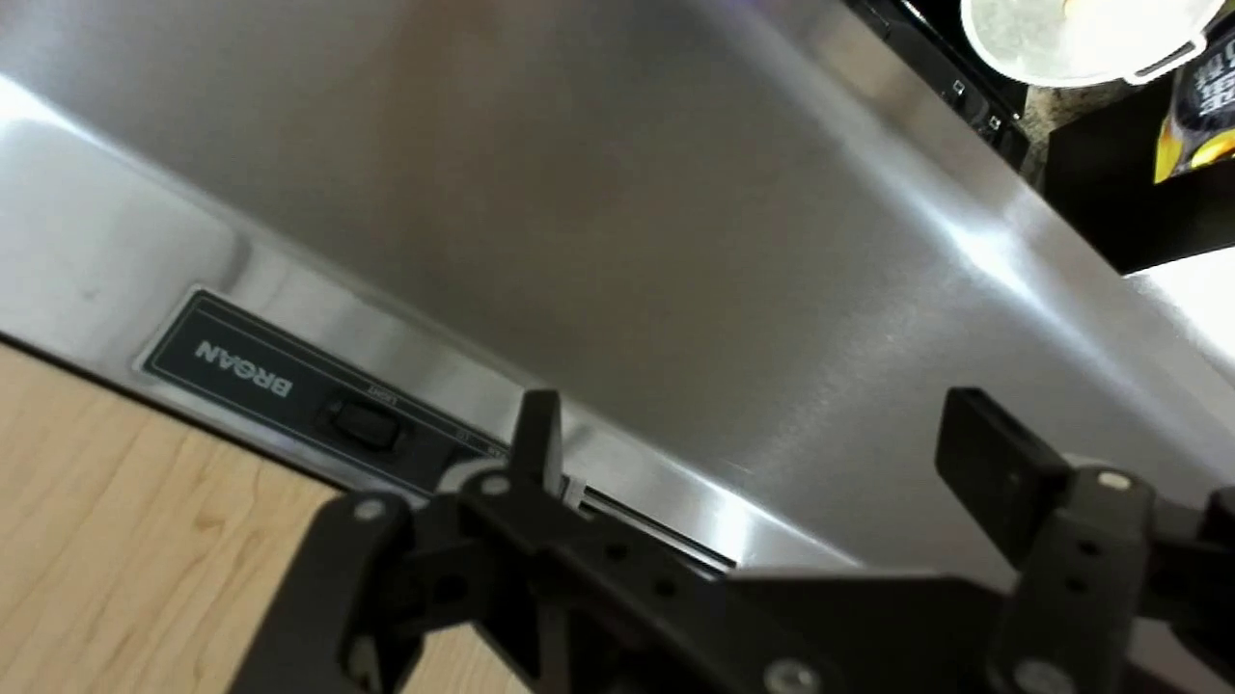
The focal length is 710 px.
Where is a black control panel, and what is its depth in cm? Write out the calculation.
Pixel: (306, 385)
Endpoints: (305, 443), (342, 362)
Span in the image = √((342 - 305)² + (443 - 362)²) = 89 px
Real span ≈ 3.0 cm
Depth = focal length · real span / span in the image = 710 · 3.0 / 89 = 23.9 cm
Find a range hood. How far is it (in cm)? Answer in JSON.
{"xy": [628, 241], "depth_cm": 22.1}
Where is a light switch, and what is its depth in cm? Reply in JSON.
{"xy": [366, 425], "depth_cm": 24.1}
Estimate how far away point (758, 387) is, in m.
0.261
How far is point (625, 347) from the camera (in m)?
0.255
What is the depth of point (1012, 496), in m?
0.131
